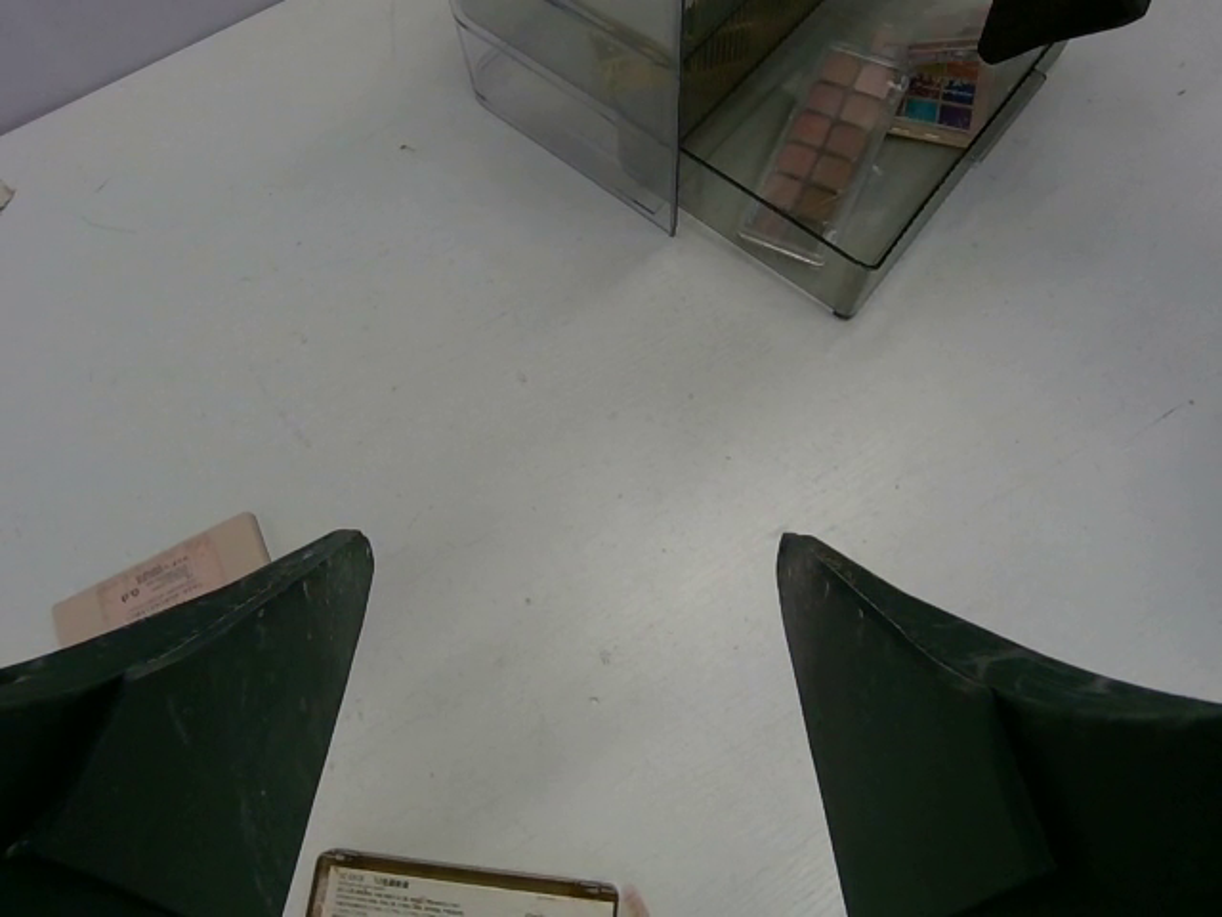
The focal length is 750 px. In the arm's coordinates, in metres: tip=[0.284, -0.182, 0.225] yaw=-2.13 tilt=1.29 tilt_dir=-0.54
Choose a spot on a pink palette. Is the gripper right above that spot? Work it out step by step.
Pink palette: pixel (163, 574)
Spot straight below the gripper: (612, 683)
Offset right in the image: about -0.221 m
Offset up in the image: about 0.050 m
Image right, in the arm's axes = (cos(yaw), sin(yaw)) = (cos(-2.13), sin(-2.13)) = (-0.531, -0.848)
Image up, in the arm's axes = (-sin(yaw), cos(yaw)) = (0.848, -0.531)
Move = offset right * image right + offset up * image up = -0.221 * (-0.531, -0.848) + 0.050 * (0.848, -0.531) = (0.160, 0.161) m
Target = tip + move = (0.284, -0.182) + (0.160, 0.161) = (0.444, -0.021) m
Length of the move = sqrt(0.160^2 + 0.161^2) = 0.227 m
Lined up (within 0.02 m)? 0.227 >= 0.02, so no
